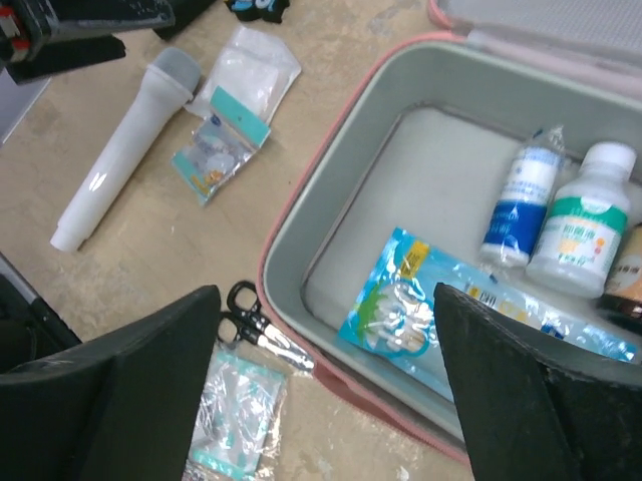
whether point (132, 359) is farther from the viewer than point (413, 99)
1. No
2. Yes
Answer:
1.
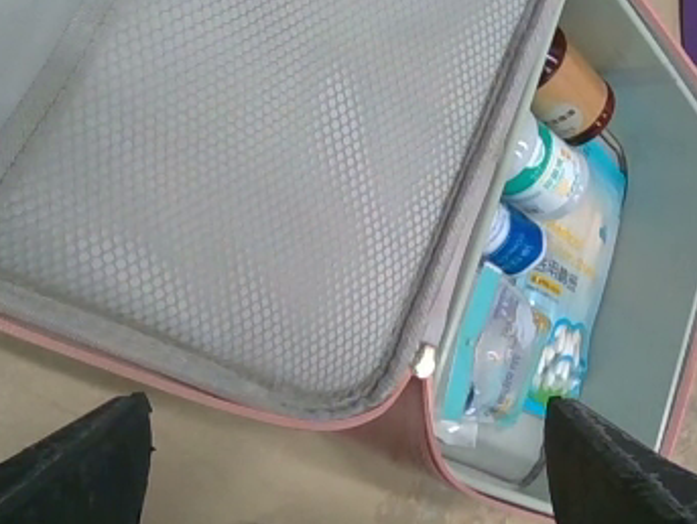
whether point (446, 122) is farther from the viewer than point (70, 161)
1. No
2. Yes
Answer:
2.
